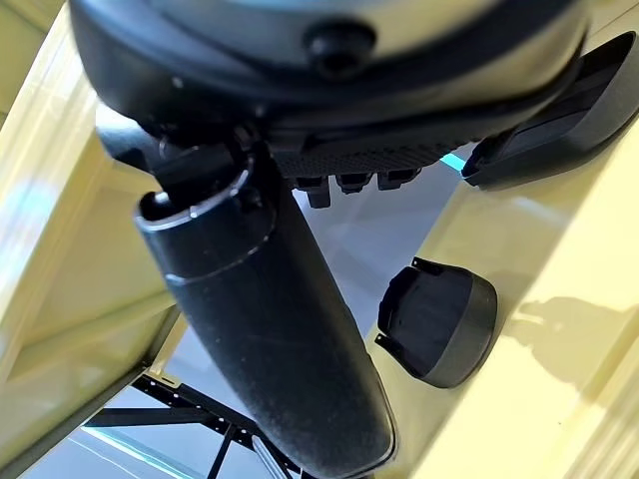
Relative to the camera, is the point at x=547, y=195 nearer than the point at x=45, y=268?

no

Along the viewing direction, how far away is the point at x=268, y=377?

about 2.6 inches

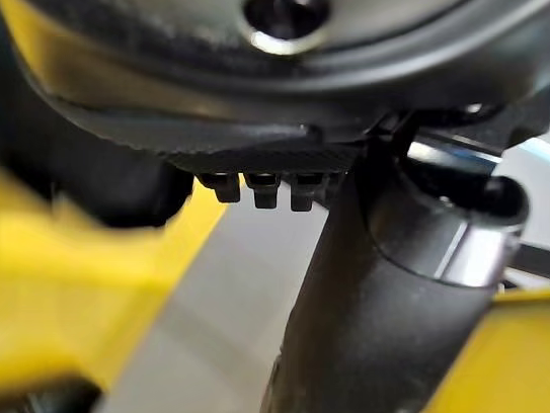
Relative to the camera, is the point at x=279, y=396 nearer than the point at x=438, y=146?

no

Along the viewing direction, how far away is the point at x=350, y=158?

about 2.9 inches

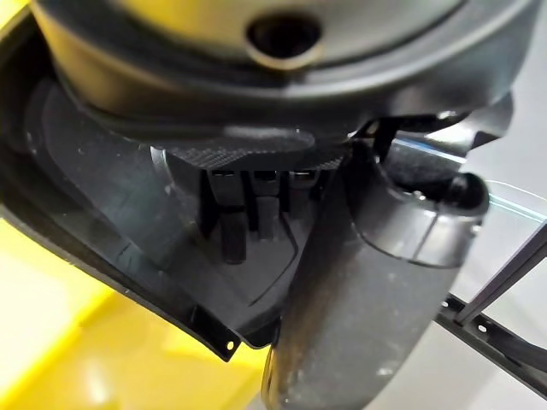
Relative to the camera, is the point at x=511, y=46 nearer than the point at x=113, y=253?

yes

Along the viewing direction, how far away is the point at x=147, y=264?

about 4.9 inches

